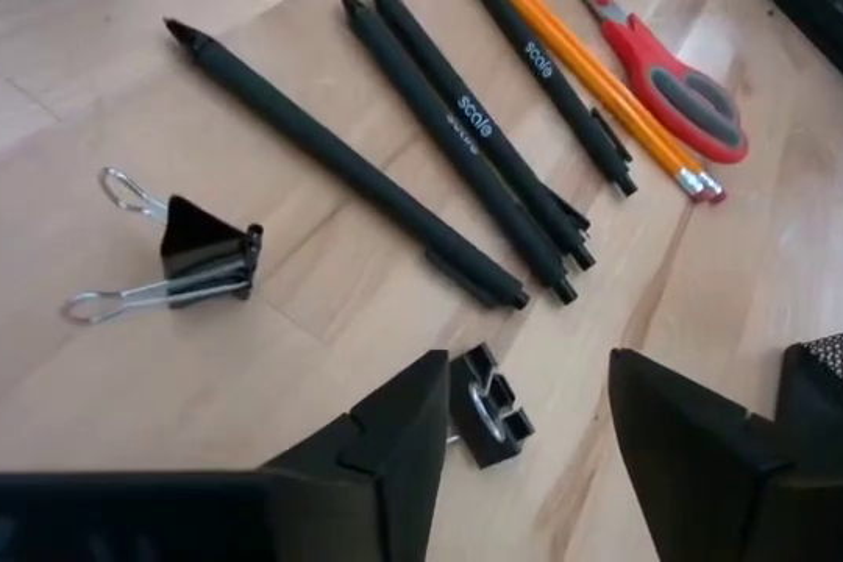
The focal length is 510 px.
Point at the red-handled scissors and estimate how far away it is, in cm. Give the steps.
Location: (689, 102)
Endpoints: (602, 32), (747, 151)
Size in the image = √((747 - 602)² + (151 - 32)²) = 188 px
Real size ≈ 9.8 cm
Depth = focal length × real size / size in the image = 510 × 9.8 / 188 = 26.6 cm
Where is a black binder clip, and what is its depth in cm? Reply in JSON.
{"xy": [211, 252], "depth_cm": 10.9}
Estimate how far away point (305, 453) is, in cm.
6.4
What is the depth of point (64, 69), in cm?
13.7
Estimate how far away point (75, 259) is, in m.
0.122
